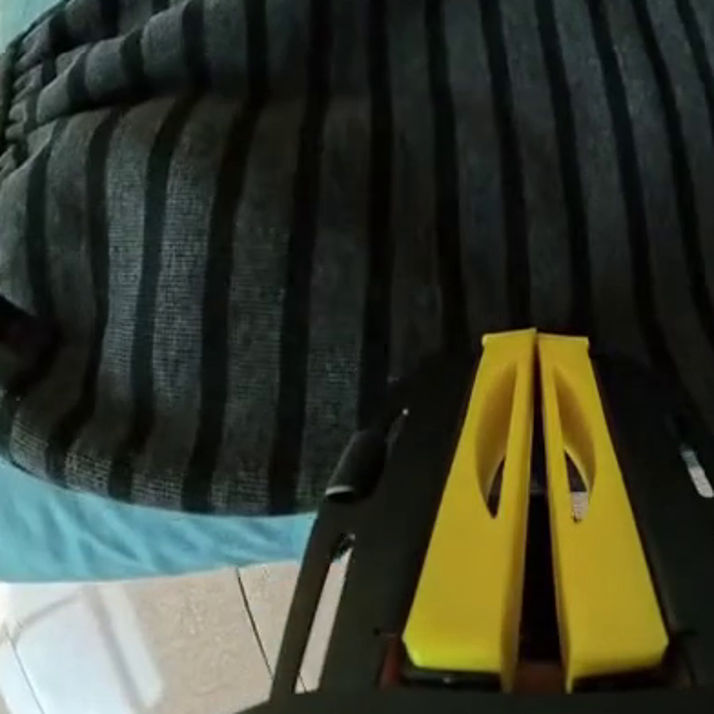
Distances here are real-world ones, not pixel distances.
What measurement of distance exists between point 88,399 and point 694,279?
0.305 meters

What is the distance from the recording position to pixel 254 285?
0.732 ft

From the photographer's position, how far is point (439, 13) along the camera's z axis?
0.245 m

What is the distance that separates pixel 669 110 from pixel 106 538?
0.416 meters

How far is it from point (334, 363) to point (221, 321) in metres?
0.053

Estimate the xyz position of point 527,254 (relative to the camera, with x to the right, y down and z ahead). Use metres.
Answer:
(0.078, -0.049, 0.229)

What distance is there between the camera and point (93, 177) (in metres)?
0.232

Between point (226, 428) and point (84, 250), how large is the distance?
11.1cm

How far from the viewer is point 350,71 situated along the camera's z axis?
0.250 m

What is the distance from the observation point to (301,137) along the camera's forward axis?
239 mm

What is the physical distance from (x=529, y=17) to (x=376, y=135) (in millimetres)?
115

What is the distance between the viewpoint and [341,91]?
0.251 m

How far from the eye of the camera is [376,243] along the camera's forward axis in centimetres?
22.7

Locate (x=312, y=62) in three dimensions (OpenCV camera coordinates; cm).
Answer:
(-3.2, -15.0, 24.8)

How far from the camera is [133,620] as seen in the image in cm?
102.4

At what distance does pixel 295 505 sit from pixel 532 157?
0.198m

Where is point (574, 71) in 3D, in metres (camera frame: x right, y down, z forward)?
(0.108, -0.158, 0.237)

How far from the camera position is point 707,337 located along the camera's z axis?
8.29 inches
